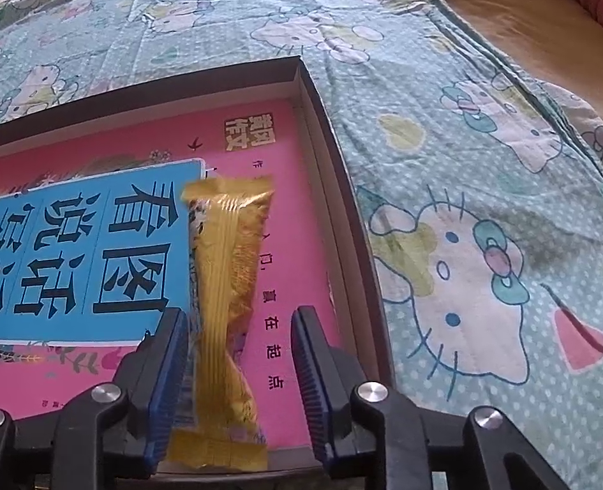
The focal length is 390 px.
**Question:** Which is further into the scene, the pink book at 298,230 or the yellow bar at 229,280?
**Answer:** The pink book

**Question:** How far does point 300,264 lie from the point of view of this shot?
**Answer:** 175 millimeters

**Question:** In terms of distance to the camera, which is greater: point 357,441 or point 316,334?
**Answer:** Point 316,334

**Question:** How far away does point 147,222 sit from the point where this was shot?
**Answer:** 195 millimeters

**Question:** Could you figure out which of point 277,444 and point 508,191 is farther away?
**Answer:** Point 508,191

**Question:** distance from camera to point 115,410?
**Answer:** 70 millimeters

